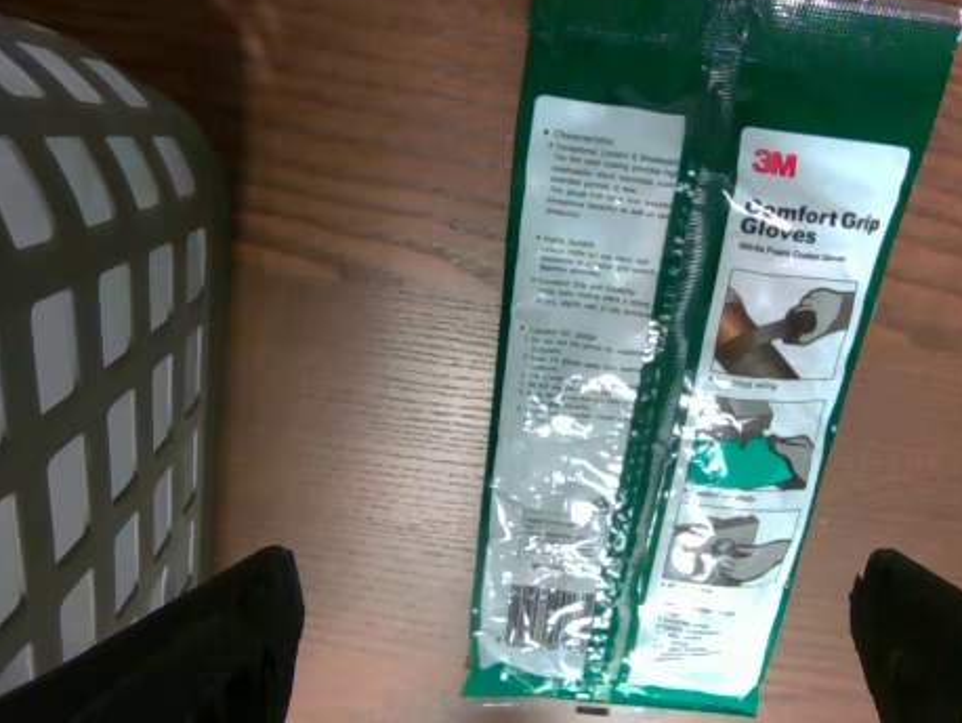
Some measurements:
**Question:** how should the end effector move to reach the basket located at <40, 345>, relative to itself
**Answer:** 10.0 centimetres to the left, then 1.5 centimetres up, then 4.5 centimetres forward

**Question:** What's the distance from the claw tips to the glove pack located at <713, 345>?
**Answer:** 16.5 centimetres

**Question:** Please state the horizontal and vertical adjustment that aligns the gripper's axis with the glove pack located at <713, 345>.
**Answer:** 5.3 centimetres to the right, then 3.7 centimetres down

